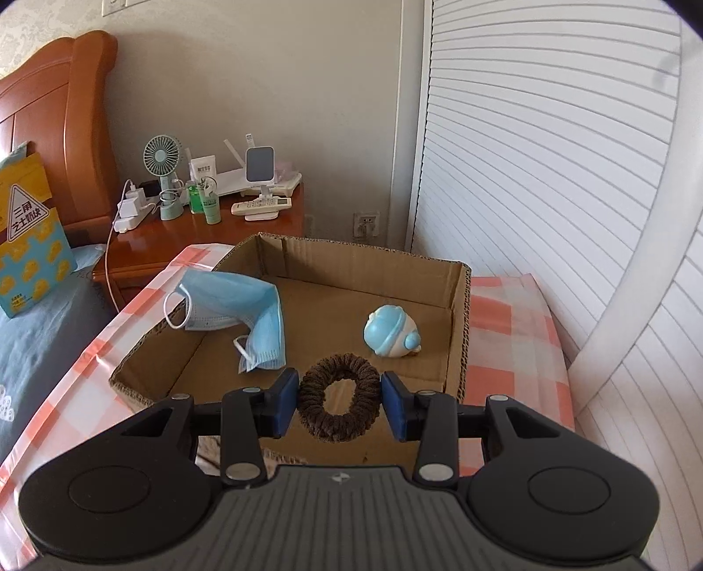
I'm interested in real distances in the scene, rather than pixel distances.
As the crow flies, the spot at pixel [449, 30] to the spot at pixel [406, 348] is 72.9cm.
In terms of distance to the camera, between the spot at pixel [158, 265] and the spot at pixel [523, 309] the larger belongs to the spot at pixel [158, 265].
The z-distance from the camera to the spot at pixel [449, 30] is 52.8cm.
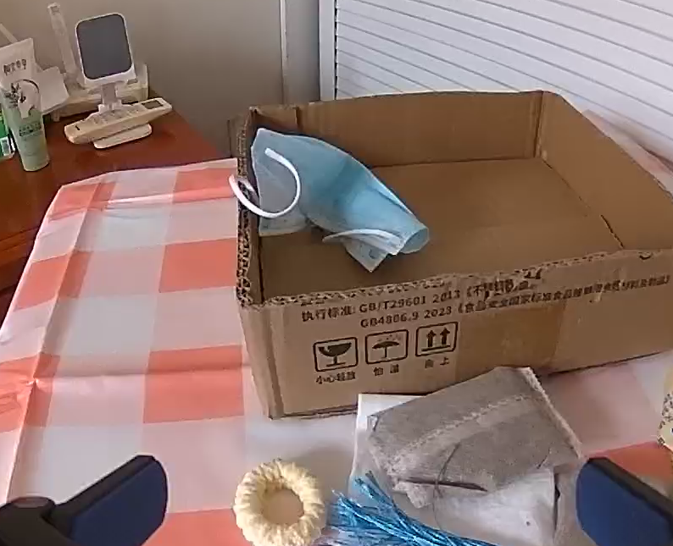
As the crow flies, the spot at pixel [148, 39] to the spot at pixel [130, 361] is 77.7cm.
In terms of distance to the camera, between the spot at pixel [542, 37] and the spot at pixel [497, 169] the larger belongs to the spot at pixel [542, 37].
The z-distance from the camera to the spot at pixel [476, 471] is 27.1cm.
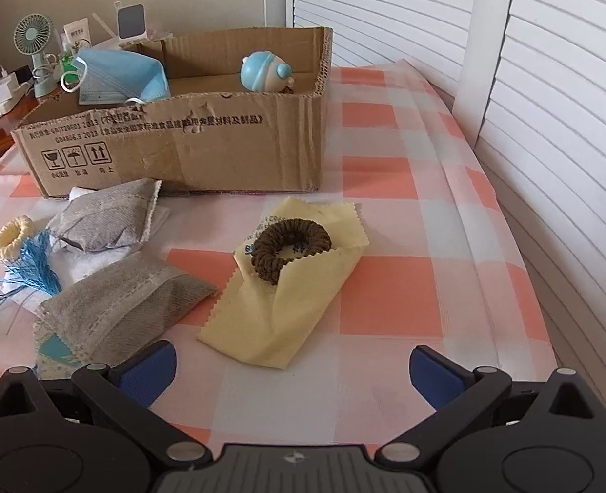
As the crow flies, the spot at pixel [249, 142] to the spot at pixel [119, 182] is 11.3cm.
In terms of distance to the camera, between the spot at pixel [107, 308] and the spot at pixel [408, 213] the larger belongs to the spot at pixel [408, 213].
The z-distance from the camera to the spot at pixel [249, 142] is 23.2cm.
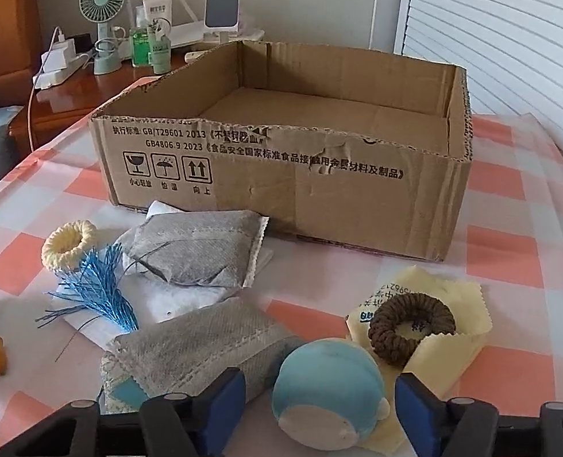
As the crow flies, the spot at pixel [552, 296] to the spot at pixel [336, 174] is 16.4cm.
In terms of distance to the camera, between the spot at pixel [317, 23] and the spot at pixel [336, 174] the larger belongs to the spot at pixel [317, 23].
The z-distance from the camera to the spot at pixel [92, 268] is 26.1cm.
